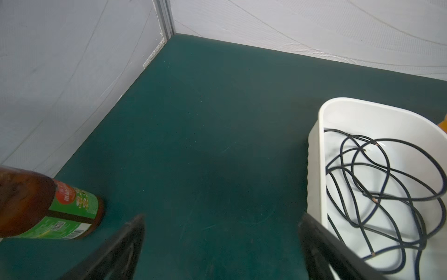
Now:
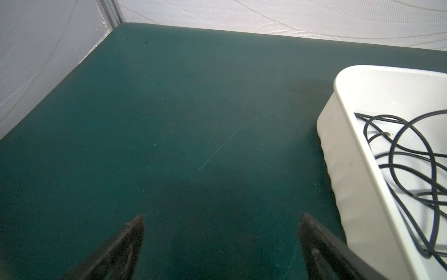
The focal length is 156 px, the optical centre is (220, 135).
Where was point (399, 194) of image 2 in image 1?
[355, 192]
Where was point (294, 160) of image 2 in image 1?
[286, 157]
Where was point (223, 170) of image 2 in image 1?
[237, 156]
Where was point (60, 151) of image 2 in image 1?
[140, 129]
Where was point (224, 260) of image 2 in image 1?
[231, 205]
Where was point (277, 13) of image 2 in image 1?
[299, 36]
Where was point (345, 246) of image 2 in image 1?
on the gripper
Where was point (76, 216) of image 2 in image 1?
[151, 168]
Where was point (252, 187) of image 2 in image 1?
[255, 169]
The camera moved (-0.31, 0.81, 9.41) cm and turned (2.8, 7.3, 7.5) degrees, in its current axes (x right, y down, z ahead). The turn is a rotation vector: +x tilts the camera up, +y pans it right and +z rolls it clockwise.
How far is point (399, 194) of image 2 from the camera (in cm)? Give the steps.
In image 1: (355, 192)
Lens distortion: small
With the camera's turn undone = (355, 192) rotated by (-2.8, -7.3, -7.5) degrees = (331, 179)
Shift in x = 331 − 399 = -68 px
Pixels from centre = 331 − 220 = 111 px
Depth = (focal length × move right − pixels from centre × move ahead) / shift = (156 × (-0.31) − 111 × 9.41) / (-68) = (-48.36 − 1044.51) / (-68) = -1092.87 / (-68) = 16.1 cm
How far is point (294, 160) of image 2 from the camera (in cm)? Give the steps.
In image 1: (286, 157)
Lens distortion: small
With the camera's turn undone = (286, 157) rotated by (-2.8, -7.3, -7.5) degrees = (267, 156)
Shift in x = 267 − 294 = -27 px
Pixels from centre = 267 − 220 = 47 px
Depth = (focal length × move right − pixels from centre × move ahead) / shift = (156 × (-0.31) − 47 × 9.41) / (-27) = (-48.36 − 442.27) / (-27) = -490.63 / (-27) = 18.2 cm
